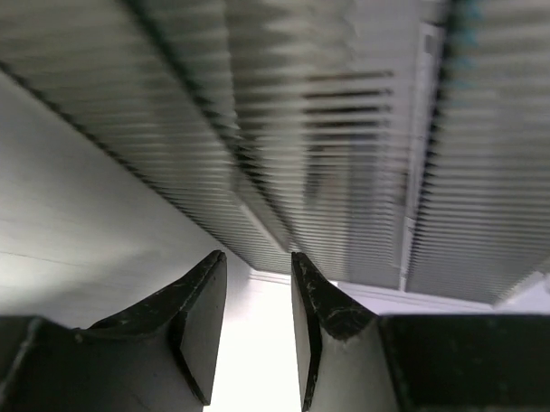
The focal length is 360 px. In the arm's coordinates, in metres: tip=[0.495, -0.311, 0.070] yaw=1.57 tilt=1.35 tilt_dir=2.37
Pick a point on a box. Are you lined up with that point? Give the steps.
Box: at (349, 135)
Spot straight below the gripper: (157, 251)
Offset right in the picture ≈ -0.048 m (as if seen from straight overhead; perspective puts the point's pixel right of the landing spot)
Offset up in the picture ≈ 0.044 m
Picture right, in the arm's axes = (cos(yaw), sin(yaw)) = (cos(1.57), sin(1.57)) = (0.001, 1.000)
Picture up, in the arm's axes = (-sin(yaw), cos(yaw)) = (-1.000, 0.001)
Move = offset right × picture right + offset up × picture up = -0.048 × (0.001, 1.000) + 0.044 × (-1.000, 0.001) = (-0.044, -0.048) m
Target = tip + move = (0.495, -0.311) + (-0.044, -0.048) = (0.451, -0.359) m
Length of the move = √((-0.044)² + (-0.048)²) = 0.065 m
Lined up (within 0.02 m)? 0.065 ≥ 0.02, so no
